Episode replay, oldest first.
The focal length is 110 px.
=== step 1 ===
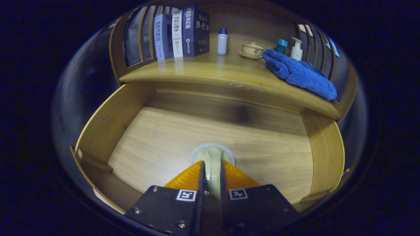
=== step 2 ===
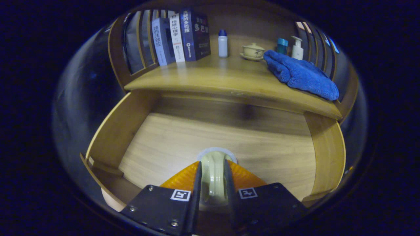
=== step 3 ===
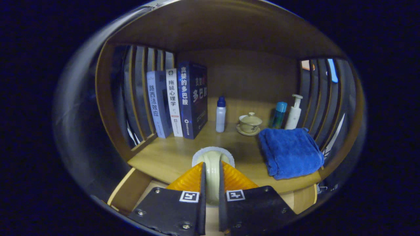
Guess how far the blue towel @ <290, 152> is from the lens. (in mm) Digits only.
195

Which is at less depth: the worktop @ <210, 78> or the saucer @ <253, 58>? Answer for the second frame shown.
worktop

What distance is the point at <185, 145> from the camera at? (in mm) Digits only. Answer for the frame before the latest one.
227

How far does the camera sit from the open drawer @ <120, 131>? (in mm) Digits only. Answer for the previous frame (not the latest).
194

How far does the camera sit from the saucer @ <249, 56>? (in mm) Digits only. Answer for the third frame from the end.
276

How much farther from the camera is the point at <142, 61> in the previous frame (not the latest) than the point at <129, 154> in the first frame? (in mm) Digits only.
45

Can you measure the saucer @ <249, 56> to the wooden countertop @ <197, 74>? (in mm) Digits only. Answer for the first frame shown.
255

